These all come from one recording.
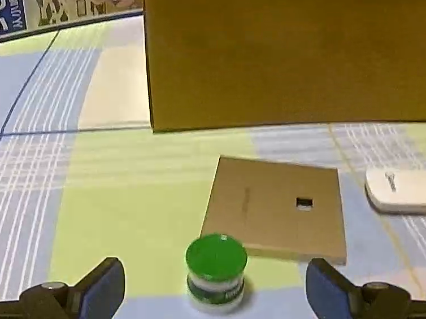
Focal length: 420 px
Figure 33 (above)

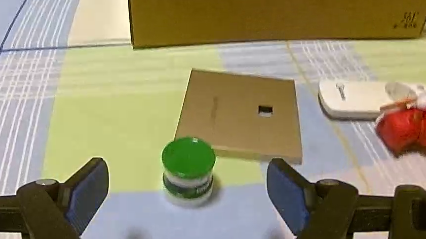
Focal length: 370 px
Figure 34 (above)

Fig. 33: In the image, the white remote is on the right.
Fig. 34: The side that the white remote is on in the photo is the right.
